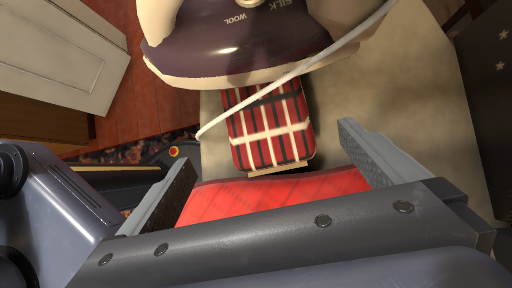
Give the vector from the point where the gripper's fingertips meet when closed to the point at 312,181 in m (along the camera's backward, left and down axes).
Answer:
(-0.074, -0.058, 0.036)

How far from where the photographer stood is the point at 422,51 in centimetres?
24.3

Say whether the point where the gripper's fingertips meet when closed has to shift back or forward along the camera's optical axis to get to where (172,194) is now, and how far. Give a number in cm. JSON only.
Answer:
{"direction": "back", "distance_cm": 2.7}

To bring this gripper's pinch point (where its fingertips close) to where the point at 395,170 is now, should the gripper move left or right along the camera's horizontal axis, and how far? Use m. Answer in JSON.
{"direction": "right", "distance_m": 0.052}

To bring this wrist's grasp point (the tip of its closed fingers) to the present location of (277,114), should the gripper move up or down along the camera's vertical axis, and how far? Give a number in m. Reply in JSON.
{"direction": "up", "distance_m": 0.038}

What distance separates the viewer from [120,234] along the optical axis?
0.324 feet

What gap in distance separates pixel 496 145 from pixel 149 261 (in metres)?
0.300

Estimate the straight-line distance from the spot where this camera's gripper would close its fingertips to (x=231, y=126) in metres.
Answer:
0.098

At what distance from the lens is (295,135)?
0.746ft

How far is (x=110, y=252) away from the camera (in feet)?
0.234

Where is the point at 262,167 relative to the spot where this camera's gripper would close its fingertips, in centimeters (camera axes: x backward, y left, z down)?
(-8.2, -0.3, 2.2)

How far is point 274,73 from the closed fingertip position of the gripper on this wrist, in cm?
9.8

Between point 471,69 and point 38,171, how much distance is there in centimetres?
60.0

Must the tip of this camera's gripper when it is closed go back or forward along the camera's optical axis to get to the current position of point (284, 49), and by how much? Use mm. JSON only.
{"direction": "forward", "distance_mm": 30}

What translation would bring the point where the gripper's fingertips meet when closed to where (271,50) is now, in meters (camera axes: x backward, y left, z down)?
(-0.031, -0.009, -0.088)

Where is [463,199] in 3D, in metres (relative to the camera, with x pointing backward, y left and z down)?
(-0.065, -0.065, 0.017)

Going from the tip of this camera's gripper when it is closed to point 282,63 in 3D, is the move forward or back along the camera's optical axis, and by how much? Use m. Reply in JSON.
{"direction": "forward", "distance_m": 0.046}

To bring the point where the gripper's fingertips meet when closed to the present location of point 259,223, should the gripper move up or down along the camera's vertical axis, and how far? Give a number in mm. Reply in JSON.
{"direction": "down", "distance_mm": 19}

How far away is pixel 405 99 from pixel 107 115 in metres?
1.598

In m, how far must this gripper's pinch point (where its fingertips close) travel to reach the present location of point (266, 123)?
0.084
